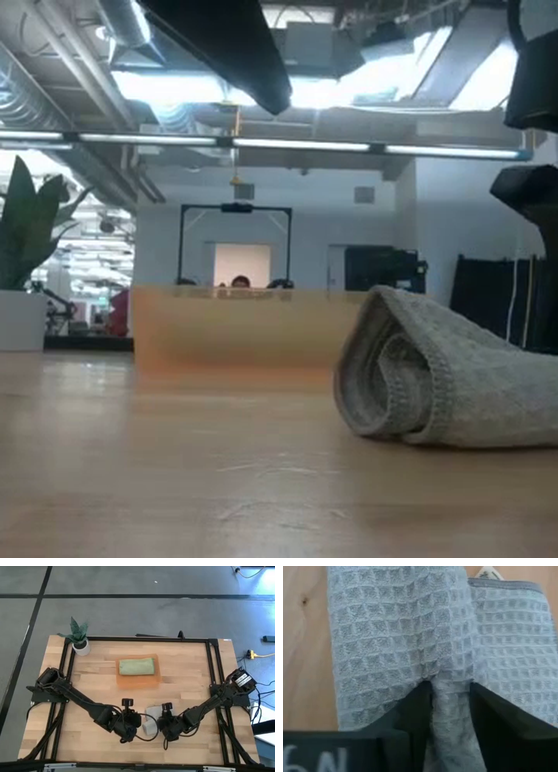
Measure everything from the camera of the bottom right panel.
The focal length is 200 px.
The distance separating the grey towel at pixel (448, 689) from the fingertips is 0.3 inches.
